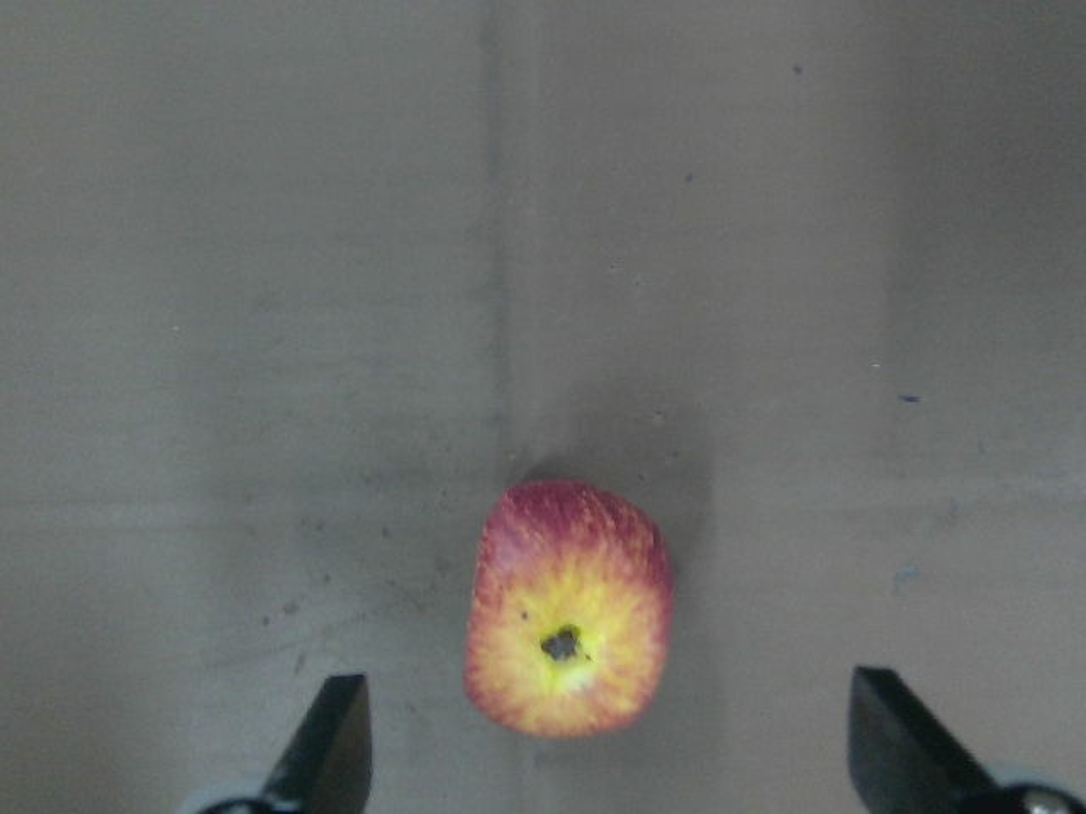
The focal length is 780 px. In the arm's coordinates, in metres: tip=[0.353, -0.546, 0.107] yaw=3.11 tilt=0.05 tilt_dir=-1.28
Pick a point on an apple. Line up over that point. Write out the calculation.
Apple: at (570, 597)
Spot straight below the gripper: (597, 626)
Offset right in the picture ~ -0.006 m
Offset up in the picture ~ 0.008 m
Picture right, in the arm's axes = (cos(yaw), sin(yaw)) = (cos(3.11), sin(3.11)) = (-1.000, 0.032)
Picture up, in the arm's axes = (-sin(yaw), cos(yaw)) = (-0.032, -1.000)
Move = offset right * picture right + offset up * picture up = -0.006 * (-1.000, 0.032) + 0.008 * (-0.032, -1.000) = (0.006, -0.008) m
New position = tip + move = (0.353, -0.546) + (0.006, -0.008) = (0.359, -0.554) m
Distance to move = sqrt(0.006**2 + (-0.008)**2) = 0.010 m
Lined up already (within 0.02 m)? 0.010 < 0.02, so yes
